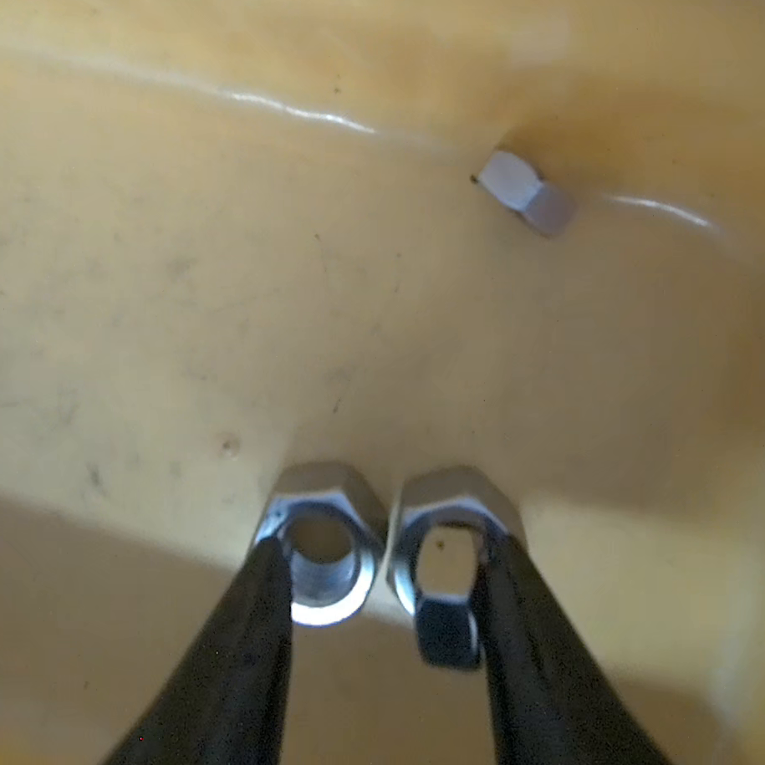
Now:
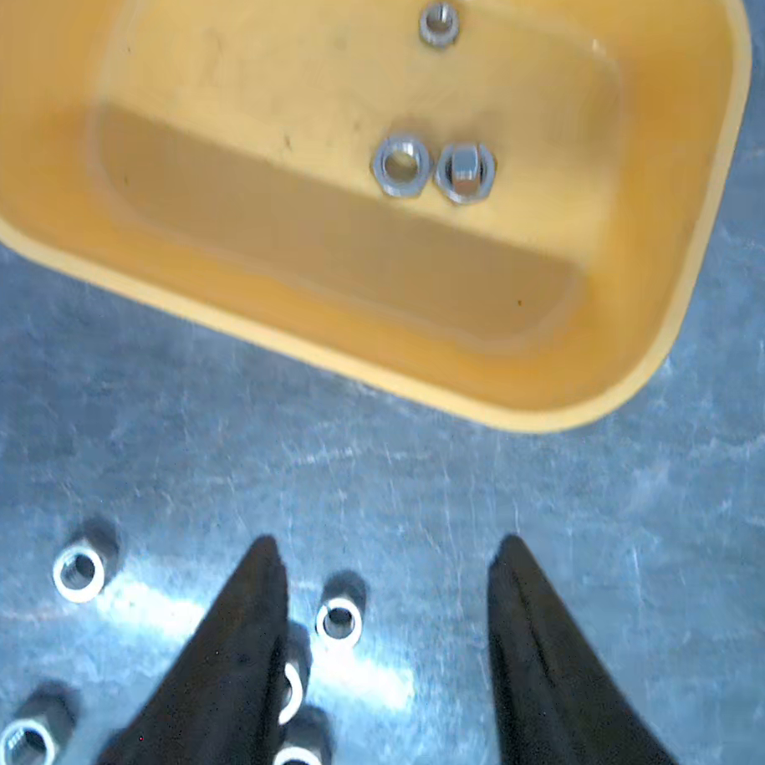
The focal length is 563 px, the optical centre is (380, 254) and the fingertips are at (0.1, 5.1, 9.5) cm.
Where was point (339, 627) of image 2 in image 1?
out of view
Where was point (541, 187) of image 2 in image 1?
[627, 547]
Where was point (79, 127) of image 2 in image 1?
out of view
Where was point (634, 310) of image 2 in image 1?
out of view
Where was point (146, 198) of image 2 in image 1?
out of view
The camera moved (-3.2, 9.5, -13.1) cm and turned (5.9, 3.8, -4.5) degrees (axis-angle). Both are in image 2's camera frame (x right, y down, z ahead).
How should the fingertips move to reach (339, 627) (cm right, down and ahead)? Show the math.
Same point in image 1: out of view, so can't triangulate
Estimated depth ≈ 23.4 cm
Right of the camera ≈ -1.7 cm
Down from the camera ≈ 14.5 cm
Offset = (right, down, depth) - fingertips = (-1.7, 14.5, 23.4) - (0.1, 5.1, 9.5) = (-1.8, 9.4, 13.9) cm
Between the fingers? no
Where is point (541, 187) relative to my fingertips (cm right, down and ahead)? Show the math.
Same point in image 1: (627, 547)
Lens distortion: small
Corrected for the turn = (627, 547) rotated by (-5.9, -3.8, 4.5) degrees = (571, 634)
Shift in y = 634 - 187 = 447 px
Pixels from centre = 634 - 254 = 380 px
Depth = (focal length × move down - pixels from centre × move ahead) / shift = (563 × 9.5 - 380 × (-13.1)) / 447 = (5348.5 - (-4978)) / 447 = 10326.5 / 447 = 23.1 cm
Right of the camera ≈ 6.6 cm
Down from the camera ≈ -2.5 cm
Offset = (right, down, depth) - fingertips = (6.6, -2.5, 23.1) - (0.1, 5.1, 9.5) = (6.5, -7.6, 13.6) cm
Between the fingers? no
